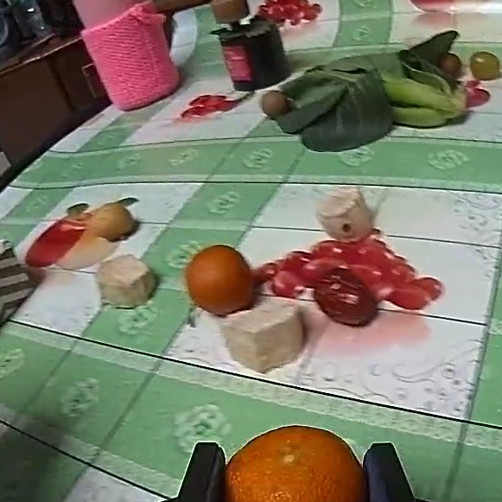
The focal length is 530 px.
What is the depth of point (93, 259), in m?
0.315
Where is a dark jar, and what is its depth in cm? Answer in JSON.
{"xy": [253, 48], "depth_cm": 42.5}
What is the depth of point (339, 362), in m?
0.211
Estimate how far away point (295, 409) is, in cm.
20.1
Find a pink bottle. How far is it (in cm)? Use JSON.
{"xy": [123, 28], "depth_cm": 44.0}
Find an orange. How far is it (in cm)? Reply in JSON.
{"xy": [291, 486], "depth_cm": 10.4}
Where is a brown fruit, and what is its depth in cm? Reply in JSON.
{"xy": [219, 282], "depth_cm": 22.9}
